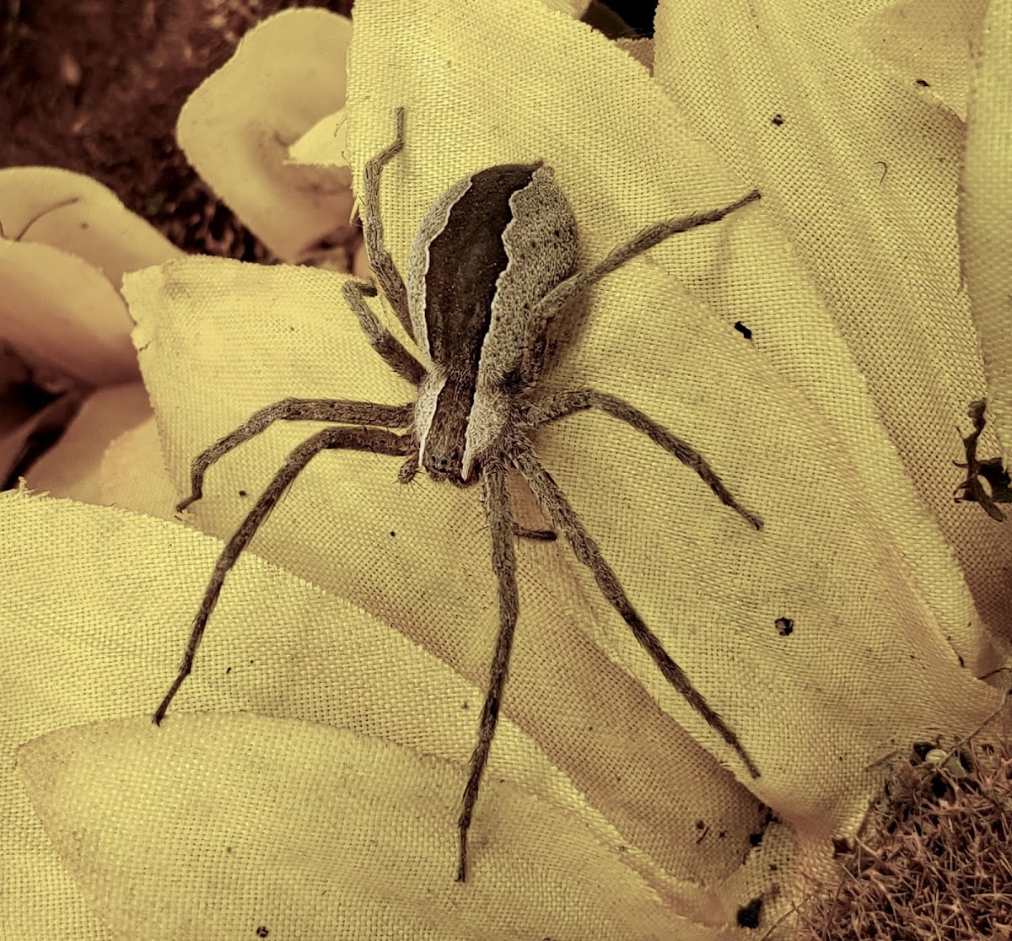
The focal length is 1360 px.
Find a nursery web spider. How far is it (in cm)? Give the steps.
Pixel: (476, 394)
Opposite edges: (457, 879), (476, 175)
Span in pixels = sqrt((476 - 457)^2 + (879 - 175)^2) = 704 px
Actual span ≈ 3.3 cm
Distance from the camera = focal length * actual span / span in pixels = 1360 * 3.3 / 704 = 6.4 cm
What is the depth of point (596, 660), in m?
0.063
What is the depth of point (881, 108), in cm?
6.0
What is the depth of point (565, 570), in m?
0.064
